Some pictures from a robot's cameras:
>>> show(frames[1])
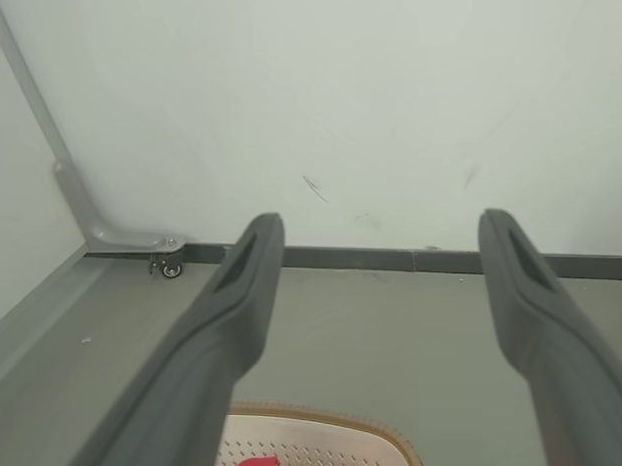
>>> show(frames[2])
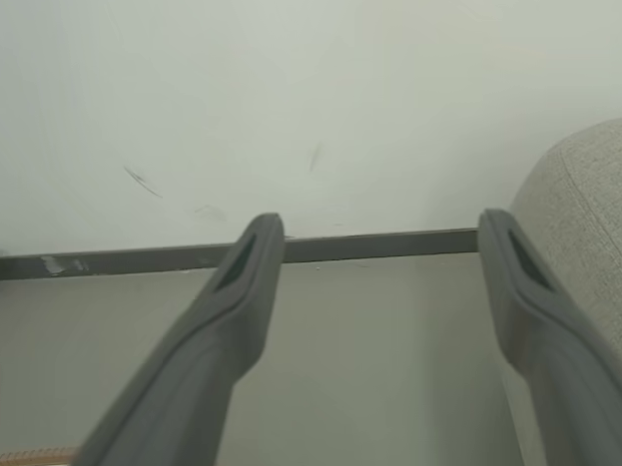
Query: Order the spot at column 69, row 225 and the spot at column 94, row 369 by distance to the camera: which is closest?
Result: spot at column 94, row 369
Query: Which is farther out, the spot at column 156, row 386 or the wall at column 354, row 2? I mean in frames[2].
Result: wall at column 354, row 2
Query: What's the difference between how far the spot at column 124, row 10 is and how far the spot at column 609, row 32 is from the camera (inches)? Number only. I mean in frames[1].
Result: 8.0
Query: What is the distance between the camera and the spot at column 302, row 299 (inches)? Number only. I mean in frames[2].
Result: 29.8
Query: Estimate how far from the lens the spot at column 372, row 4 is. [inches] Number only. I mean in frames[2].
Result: 22.3
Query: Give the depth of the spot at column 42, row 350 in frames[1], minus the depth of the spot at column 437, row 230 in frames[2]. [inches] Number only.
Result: 5.8
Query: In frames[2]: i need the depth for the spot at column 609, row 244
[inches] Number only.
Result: 11.1
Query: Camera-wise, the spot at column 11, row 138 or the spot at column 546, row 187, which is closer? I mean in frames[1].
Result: spot at column 546, row 187
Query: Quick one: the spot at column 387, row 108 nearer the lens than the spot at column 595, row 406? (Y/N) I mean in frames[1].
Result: N
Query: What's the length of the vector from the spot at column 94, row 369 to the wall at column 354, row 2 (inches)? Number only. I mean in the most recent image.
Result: 23.4
